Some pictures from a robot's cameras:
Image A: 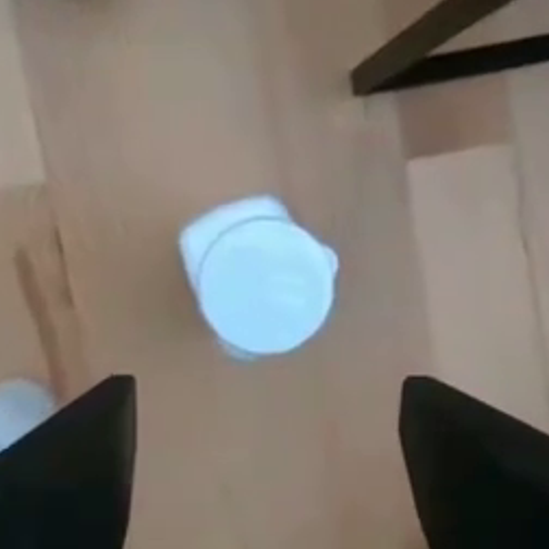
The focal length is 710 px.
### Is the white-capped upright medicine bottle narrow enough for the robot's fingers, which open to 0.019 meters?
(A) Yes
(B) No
B

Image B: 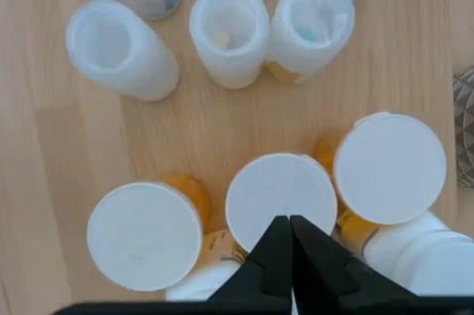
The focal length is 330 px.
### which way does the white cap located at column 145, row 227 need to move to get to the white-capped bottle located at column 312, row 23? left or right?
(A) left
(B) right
B

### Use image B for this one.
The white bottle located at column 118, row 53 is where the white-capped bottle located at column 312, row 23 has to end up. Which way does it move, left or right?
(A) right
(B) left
B

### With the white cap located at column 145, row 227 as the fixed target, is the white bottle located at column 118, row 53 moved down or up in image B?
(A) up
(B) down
B

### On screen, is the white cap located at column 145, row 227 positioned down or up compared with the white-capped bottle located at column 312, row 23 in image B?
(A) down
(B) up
A

